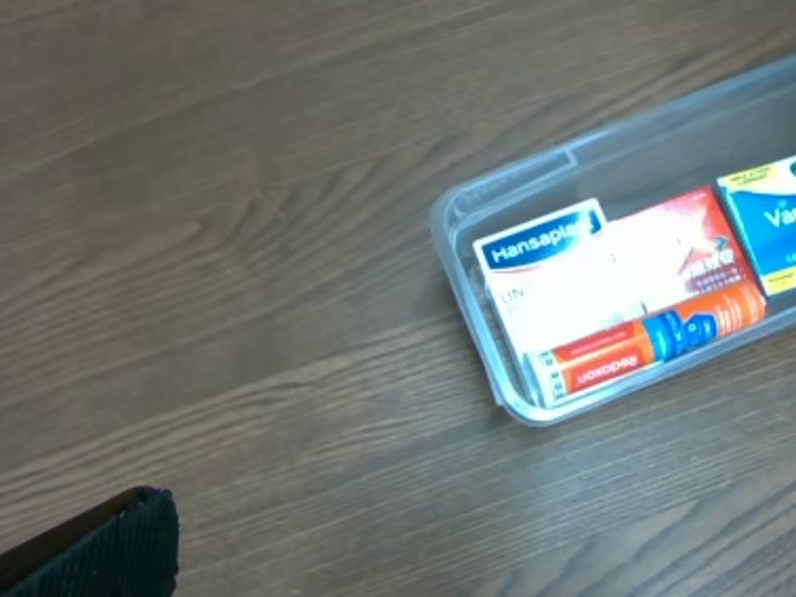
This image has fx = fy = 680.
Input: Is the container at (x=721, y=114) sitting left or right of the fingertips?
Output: right
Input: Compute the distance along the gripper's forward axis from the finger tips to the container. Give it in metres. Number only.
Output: 0.339
